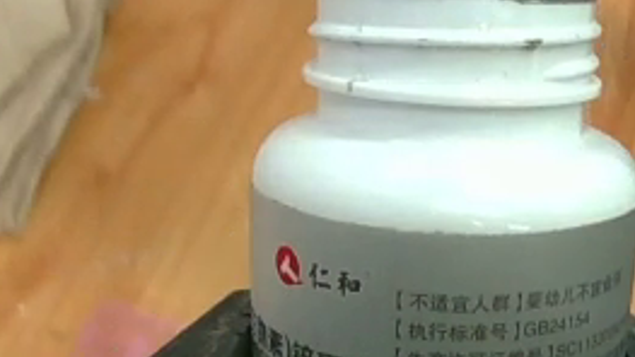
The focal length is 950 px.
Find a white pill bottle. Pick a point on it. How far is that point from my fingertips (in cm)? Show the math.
Where the fingertips would meet: pixel (437, 324), depth ≈ 14.9 cm
White pill bottle: pixel (445, 223), depth ≈ 9.8 cm
Forward = object depth - fingertip depth = 9.8 - 14.9 = -5.1 cm
Right of the fingertips ≈ 0.1 cm
Down from the fingertips ≈ -1.7 cm
Straight-line distance = sqrt(forward^2 + right^2 + down^2) = sqrt((-5.1)^2 + 0.1^2 + (-1.7)^2) = 5.4 cm
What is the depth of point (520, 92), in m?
0.10
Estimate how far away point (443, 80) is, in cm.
10.2
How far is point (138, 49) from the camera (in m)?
0.42
